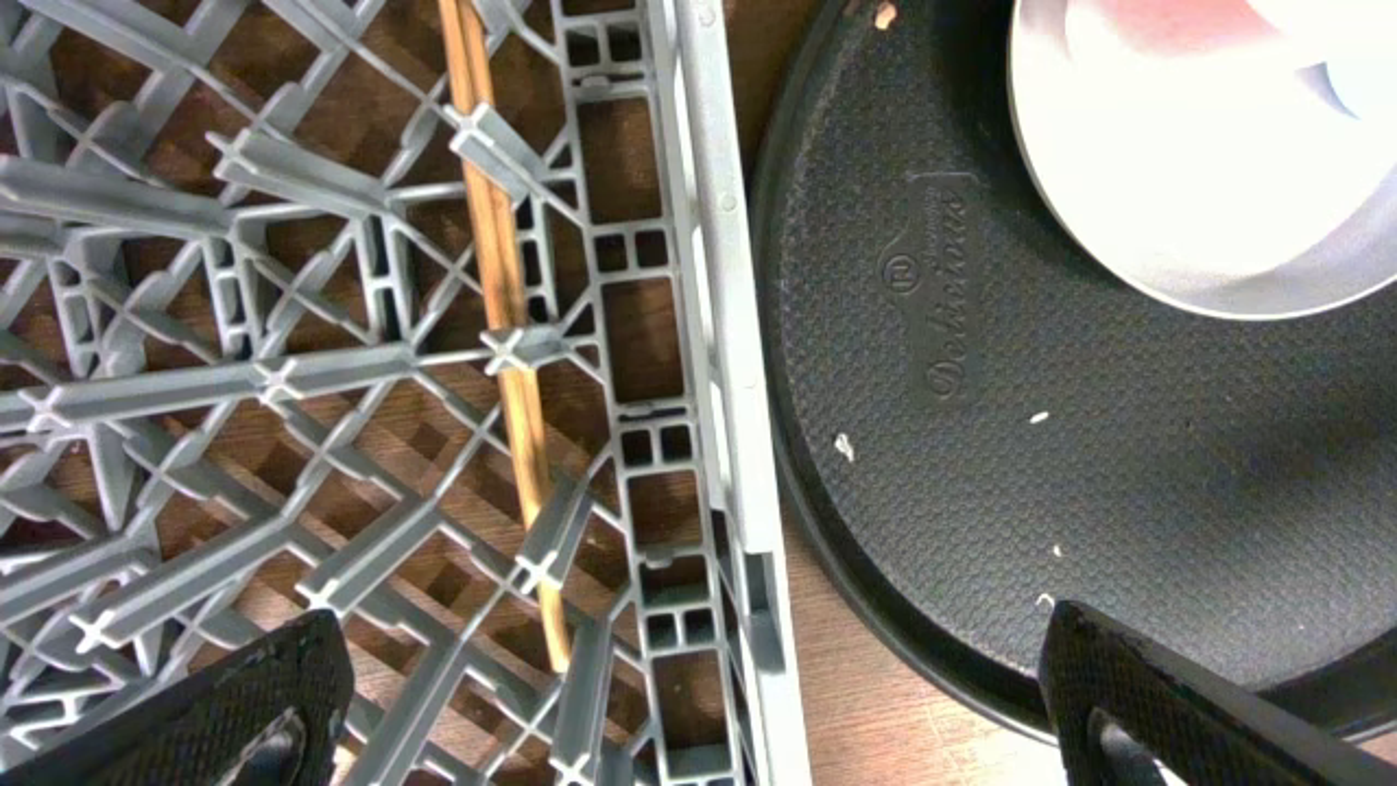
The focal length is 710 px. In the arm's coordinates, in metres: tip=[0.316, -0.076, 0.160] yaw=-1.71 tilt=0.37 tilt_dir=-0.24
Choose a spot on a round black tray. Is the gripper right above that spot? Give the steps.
Round black tray: pixel (1048, 503)
Spot straight below the gripper: (678, 450)
Gap right in the image ≈ 0.143 m
Gap up in the image ≈ -0.021 m
Image right, in the arm's axes = (cos(yaw), sin(yaw)) = (cos(-1.71), sin(-1.71)) = (-0.139, -0.990)
Image up, in the arm's axes = (-sin(yaw), cos(yaw)) = (0.990, -0.139)
Move = gap right × image right + gap up × image up = 0.143 × (-0.139, -0.990) + (-0.021) × (0.990, -0.139) = (-0.041, -0.139) m
Target = tip + move = (0.316, -0.076) + (-0.041, -0.139) = (0.275, -0.215) m
Length of the move = √((-0.041)² + (-0.139)²) = 0.145 m
Lined up (within 0.02 m)? 0.145 ≥ 0.02, so no
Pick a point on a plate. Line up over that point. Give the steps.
Plate: pixel (1223, 241)
Spot straight below the gripper: (678, 450)
Gap right in the image ≈ 0.204 m
Gap up in the image ≈ 0.079 m
Image right, in the arm's axes = (cos(yaw), sin(yaw)) = (cos(-1.71), sin(-1.71)) = (-0.139, -0.990)
Image up, in the arm's axes = (-sin(yaw), cos(yaw)) = (0.990, -0.139)
Move = gap right × image right + gap up × image up = 0.204 × (-0.139, -0.990) + 0.079 × (0.990, -0.139) = (0.050, -0.213) m
Target = tip + move = (0.316, -0.076) + (0.050, -0.213) = (0.366, -0.289) m
Length of the move = √(0.050² + (-0.213)²) = 0.219 m
Lined up to begin with (within 0.02 m)? 0.219 ≥ 0.02, so no
